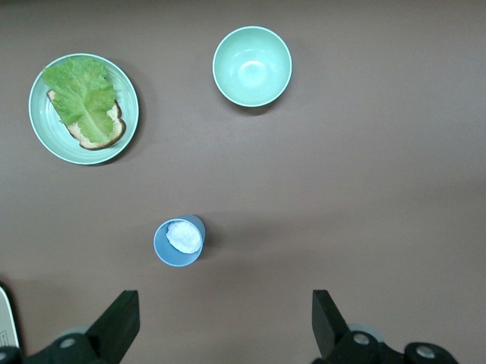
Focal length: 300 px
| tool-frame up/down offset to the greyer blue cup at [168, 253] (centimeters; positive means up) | -8.5 |
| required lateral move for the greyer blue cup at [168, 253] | left |
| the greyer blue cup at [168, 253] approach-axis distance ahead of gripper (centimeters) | 33.4 |
